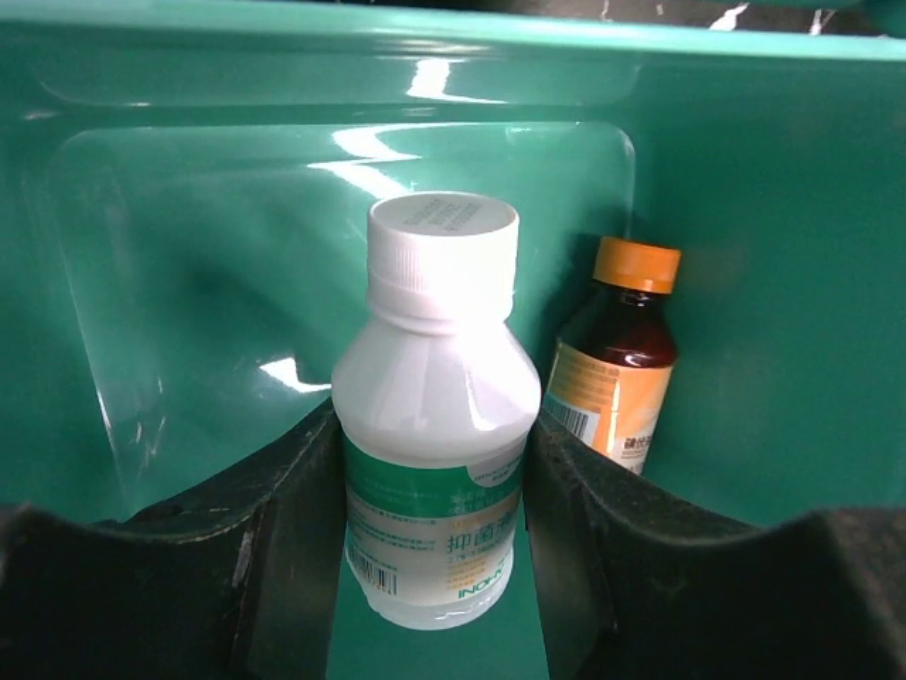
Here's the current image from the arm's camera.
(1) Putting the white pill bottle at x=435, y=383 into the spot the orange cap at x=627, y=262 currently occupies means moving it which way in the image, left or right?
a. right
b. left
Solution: a. right
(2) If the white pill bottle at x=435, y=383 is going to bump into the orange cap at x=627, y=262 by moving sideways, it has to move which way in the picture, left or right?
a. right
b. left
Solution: a. right
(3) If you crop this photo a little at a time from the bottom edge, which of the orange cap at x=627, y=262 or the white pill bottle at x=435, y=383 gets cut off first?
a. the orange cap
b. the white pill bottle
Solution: b. the white pill bottle
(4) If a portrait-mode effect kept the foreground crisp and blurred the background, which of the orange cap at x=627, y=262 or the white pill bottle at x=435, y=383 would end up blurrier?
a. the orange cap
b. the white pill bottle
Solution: a. the orange cap
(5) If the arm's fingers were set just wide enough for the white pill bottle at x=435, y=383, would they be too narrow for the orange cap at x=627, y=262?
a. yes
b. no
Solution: b. no
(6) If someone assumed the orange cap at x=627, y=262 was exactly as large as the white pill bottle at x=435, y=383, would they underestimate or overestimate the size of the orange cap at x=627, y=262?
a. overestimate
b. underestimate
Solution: a. overestimate
